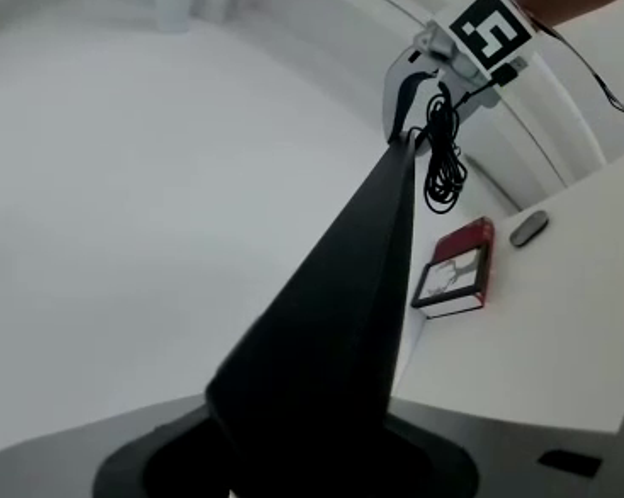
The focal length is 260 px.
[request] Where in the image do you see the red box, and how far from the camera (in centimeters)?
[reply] column 458, row 269, 60.1 cm
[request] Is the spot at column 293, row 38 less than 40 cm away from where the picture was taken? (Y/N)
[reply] N
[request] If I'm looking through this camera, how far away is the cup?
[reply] No cup in view
